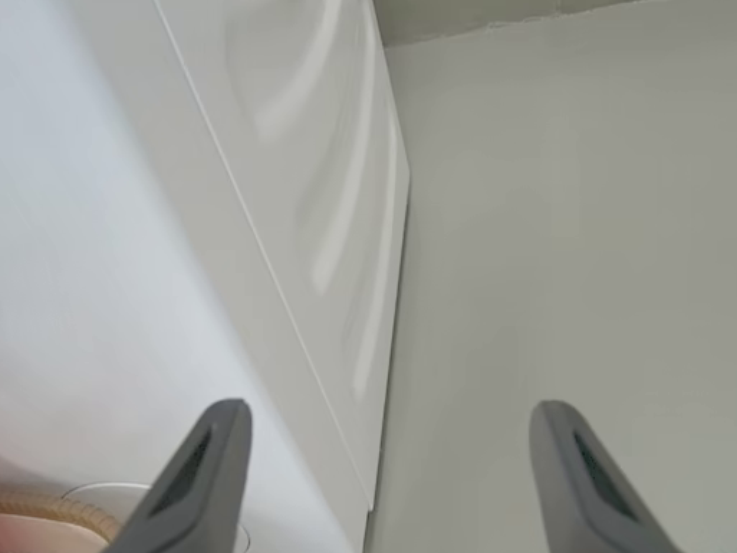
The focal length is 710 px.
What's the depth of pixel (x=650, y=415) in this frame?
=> 47.3 cm.
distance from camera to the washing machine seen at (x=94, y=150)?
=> 22.4 cm.
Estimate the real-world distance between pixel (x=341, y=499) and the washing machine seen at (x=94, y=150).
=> 24.2 cm.
